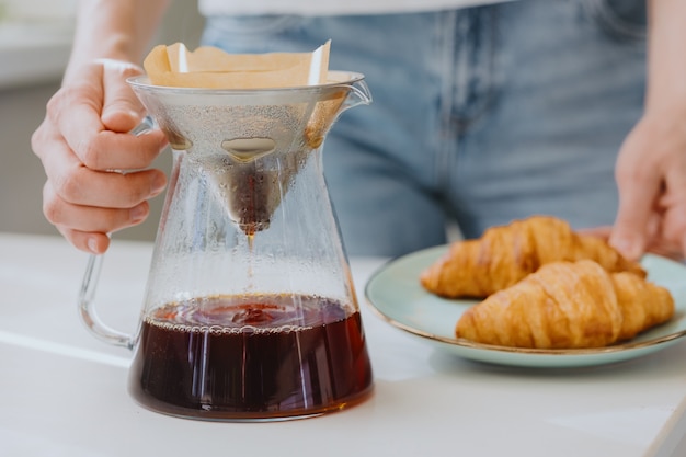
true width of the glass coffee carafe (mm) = 115
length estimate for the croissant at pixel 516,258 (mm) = 128
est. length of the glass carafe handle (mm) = 111
